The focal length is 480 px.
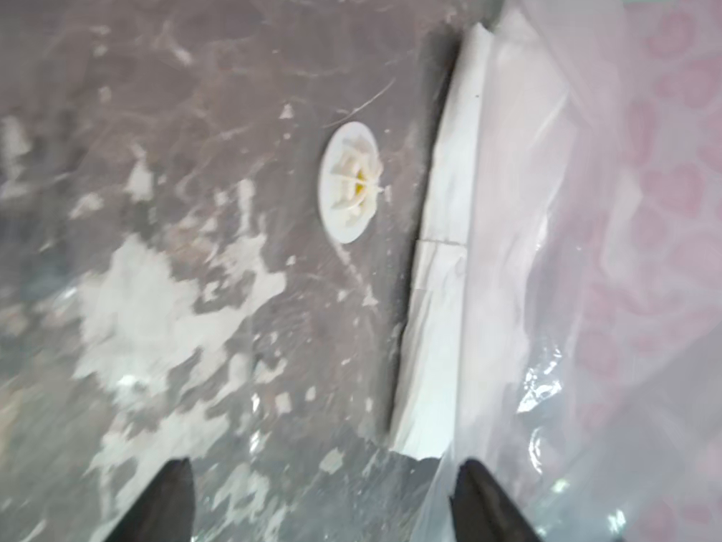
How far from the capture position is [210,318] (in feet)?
0.61

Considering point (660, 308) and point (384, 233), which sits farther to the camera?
point (660, 308)

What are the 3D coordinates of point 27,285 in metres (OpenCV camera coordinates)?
(-0.092, 0.004, 0.128)

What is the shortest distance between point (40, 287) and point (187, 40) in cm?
8.4

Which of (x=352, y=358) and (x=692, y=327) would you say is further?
(x=692, y=327)

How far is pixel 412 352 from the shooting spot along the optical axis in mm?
320

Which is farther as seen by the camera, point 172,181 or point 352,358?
point 352,358

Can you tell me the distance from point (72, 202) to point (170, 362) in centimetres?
6.7

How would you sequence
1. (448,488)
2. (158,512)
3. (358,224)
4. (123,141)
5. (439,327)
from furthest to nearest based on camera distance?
(448,488)
(439,327)
(358,224)
(123,141)
(158,512)

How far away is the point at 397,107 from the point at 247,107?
0.360 ft

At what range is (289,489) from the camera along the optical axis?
25.6 centimetres

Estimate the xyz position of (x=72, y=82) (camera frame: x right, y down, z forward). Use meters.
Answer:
(-0.080, -0.049, 0.123)

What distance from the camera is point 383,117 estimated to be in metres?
0.25

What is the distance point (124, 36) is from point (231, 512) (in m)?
0.19

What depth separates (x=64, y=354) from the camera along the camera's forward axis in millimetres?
141

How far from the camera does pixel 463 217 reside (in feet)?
1.07

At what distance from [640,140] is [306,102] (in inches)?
25.69

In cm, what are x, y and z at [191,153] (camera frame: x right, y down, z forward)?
(-5.9, -3.8, 16.0)

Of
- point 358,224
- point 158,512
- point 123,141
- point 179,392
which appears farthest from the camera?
point 358,224

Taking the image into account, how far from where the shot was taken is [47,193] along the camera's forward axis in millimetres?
126

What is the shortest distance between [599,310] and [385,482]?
55.7 centimetres

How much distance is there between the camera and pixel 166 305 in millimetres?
167

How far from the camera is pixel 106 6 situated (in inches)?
4.94
